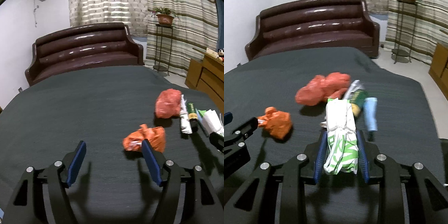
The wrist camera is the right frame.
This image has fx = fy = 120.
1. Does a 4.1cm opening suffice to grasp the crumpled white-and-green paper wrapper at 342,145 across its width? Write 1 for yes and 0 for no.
1
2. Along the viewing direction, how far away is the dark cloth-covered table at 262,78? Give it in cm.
That's 31.0cm.
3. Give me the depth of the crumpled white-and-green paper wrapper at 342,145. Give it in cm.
That's 9.9cm.
